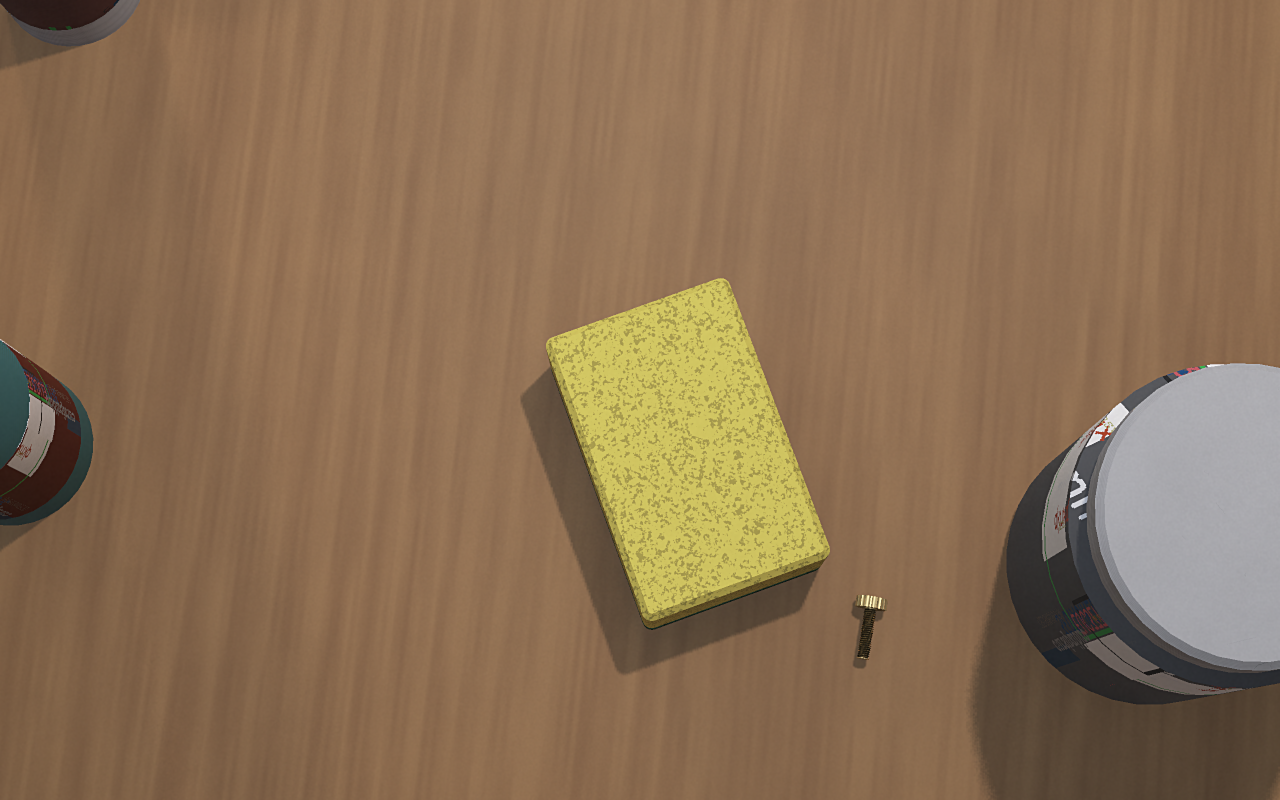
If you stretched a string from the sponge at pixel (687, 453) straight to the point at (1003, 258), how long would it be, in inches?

My estimate is 5.0 inches.

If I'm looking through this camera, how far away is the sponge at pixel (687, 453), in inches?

25.2 inches or so.

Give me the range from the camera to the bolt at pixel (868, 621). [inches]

Looks like 26.0 inches.

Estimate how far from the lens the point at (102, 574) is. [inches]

The camera is 26.4 inches from the point at (102, 574).

